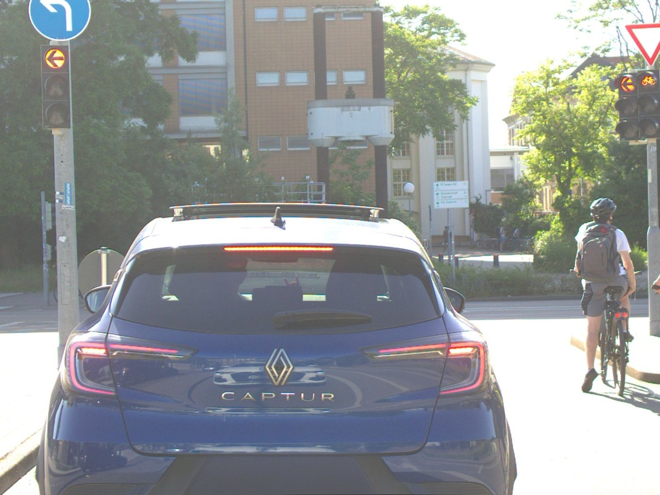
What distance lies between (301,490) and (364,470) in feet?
0.76

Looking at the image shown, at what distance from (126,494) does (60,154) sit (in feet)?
158

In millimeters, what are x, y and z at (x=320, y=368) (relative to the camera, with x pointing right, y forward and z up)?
(-32, 4825, -412)

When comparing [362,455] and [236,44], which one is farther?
[236,44]

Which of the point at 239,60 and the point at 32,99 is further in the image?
the point at 239,60

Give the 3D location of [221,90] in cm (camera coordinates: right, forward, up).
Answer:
(-613, 7960, 878)

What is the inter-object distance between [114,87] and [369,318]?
164 feet

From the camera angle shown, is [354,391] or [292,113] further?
[292,113]

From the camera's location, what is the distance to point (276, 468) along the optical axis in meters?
4.84

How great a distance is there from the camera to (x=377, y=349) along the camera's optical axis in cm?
493

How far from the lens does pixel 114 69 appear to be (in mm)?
54296

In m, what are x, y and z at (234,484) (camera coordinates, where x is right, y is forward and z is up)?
(-0.33, 4.87, -0.81)

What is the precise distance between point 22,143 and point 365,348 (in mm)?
48210

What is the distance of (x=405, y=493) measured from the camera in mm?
4857

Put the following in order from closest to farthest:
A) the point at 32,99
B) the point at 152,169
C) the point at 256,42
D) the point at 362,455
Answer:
1. the point at 362,455
2. the point at 32,99
3. the point at 152,169
4. the point at 256,42

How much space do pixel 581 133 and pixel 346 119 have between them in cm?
2220

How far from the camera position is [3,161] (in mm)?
50839

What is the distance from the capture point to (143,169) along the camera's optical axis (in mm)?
61259

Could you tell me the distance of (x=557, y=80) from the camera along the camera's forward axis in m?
78.1

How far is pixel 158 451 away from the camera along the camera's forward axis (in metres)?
4.86

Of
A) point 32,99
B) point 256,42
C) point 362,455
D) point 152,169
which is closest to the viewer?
point 362,455

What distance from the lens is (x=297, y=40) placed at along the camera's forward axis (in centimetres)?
7944

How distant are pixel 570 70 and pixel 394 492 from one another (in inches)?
2664
